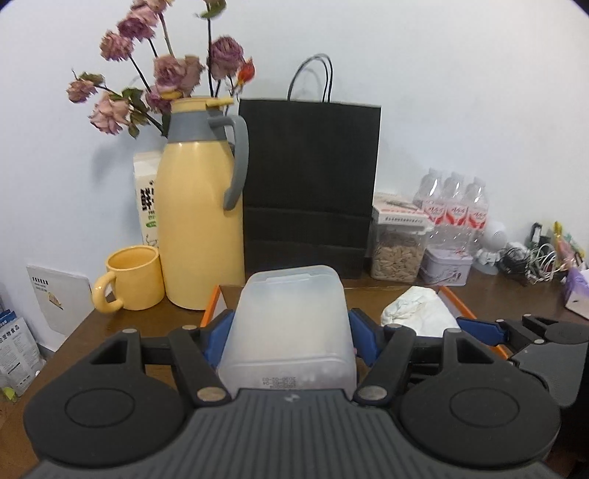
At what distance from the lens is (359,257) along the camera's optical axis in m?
0.515

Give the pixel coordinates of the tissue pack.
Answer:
(419, 309)

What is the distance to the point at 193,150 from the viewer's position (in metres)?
0.337

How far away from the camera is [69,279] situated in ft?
2.386

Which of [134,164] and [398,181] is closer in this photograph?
[134,164]

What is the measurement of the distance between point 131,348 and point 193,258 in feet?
1.019

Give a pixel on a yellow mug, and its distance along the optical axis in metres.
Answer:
[132,276], 0.364 metres

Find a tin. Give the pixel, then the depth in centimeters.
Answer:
(445, 265), 49.2 centimeters

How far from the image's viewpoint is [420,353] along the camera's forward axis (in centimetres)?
8.9

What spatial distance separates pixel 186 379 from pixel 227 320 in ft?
0.199

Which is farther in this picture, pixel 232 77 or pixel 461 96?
pixel 461 96

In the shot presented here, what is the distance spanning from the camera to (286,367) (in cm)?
9.8

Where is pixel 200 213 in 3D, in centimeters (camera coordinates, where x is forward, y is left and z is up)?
(35.5, 12.3, 4.4)

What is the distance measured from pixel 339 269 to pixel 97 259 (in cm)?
71.2

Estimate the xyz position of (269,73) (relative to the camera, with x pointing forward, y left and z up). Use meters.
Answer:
(0.497, 0.048, 0.365)

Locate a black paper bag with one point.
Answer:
(309,185)

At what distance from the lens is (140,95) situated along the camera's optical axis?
0.416m

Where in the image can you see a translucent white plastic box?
(290, 320)

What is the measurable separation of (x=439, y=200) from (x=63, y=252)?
1.125 metres

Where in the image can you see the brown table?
(117, 327)

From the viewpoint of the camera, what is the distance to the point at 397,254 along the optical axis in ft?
1.630

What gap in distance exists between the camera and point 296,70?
1.619 ft

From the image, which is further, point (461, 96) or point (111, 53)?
point (461, 96)
